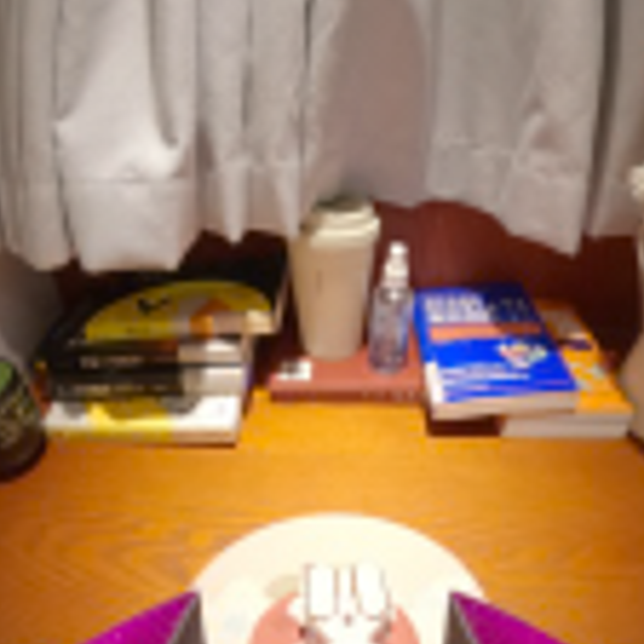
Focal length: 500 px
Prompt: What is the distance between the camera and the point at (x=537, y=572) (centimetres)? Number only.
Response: 34.0

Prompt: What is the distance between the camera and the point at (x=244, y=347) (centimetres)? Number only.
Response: 48.9

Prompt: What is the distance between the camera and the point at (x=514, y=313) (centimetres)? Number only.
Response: 55.9

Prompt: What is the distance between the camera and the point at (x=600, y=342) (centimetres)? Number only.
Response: 60.4

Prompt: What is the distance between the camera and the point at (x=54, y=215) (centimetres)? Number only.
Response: 35.4

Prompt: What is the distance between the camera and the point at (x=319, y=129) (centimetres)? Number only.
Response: 38.7

